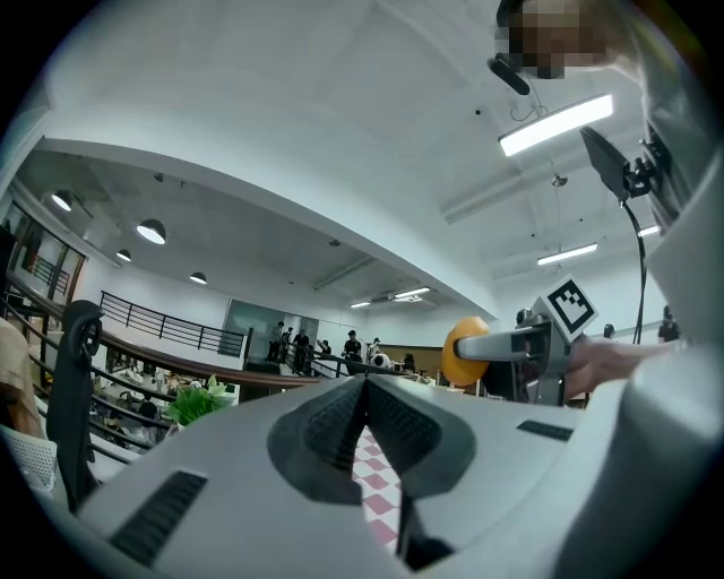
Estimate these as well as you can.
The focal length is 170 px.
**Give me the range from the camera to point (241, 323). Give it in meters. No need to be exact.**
around 5.53 meters

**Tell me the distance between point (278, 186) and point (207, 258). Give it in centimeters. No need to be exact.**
around 621 centimeters

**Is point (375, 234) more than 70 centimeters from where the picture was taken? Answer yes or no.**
yes

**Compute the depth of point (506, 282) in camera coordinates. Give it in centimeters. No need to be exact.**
around 379 centimeters

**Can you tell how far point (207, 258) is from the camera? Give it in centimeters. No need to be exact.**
around 483 centimeters

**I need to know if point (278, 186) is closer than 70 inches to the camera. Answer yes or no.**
yes

